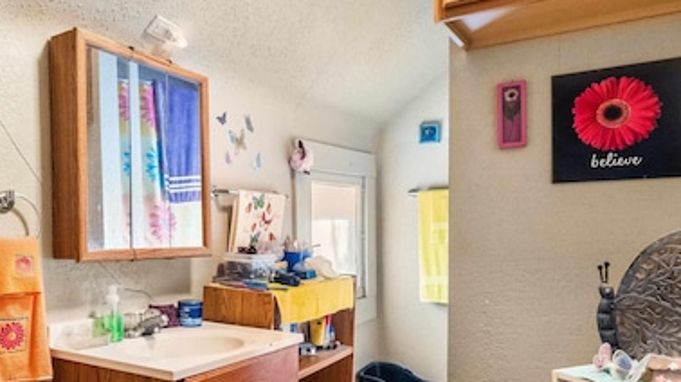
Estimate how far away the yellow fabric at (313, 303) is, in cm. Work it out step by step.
Edges: (277, 307), (355, 290)
True size ≈ 35.7 cm
Size in the image = √((355 - 277)² + (307 - 290)²) = 80 px
Focal length ≈ 530 px
Distance from the camera = focal length × true size / size in the image = 530 × 35.7 / 80 = 236.5 cm
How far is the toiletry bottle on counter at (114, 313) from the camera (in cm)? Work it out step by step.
Edges: (112, 284), (117, 342)
True size ≈ 19.8 cm
Size in the image = √((117 - 112)² + (342 - 284)²) = 58 px
Distance from the camera = focal length × true size / size in the image = 530 × 19.8 / 58 = 180.9 cm
